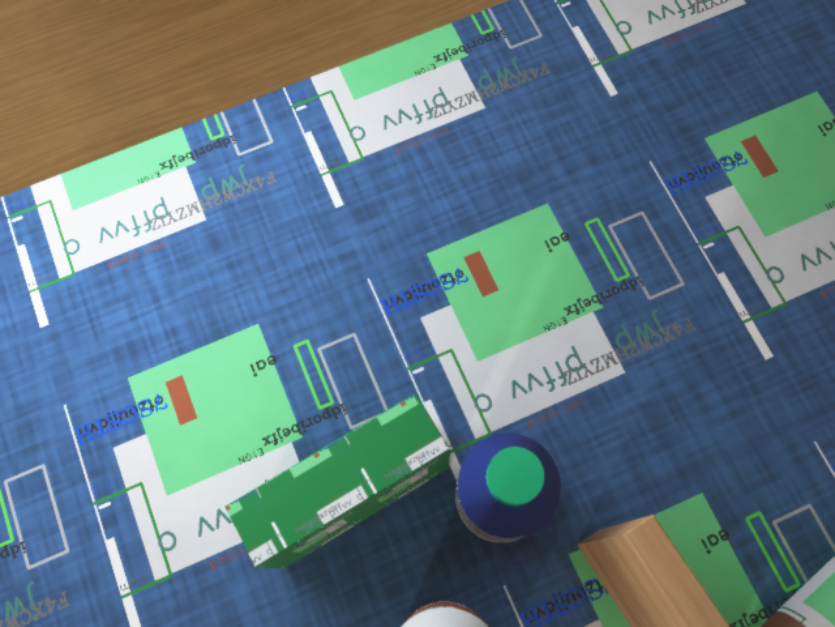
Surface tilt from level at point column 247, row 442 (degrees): 0
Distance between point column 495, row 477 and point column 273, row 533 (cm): 14.2
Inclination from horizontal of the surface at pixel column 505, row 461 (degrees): 0
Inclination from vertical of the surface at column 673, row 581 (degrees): 90
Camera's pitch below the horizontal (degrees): 72
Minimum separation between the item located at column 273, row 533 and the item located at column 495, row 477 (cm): 1.0
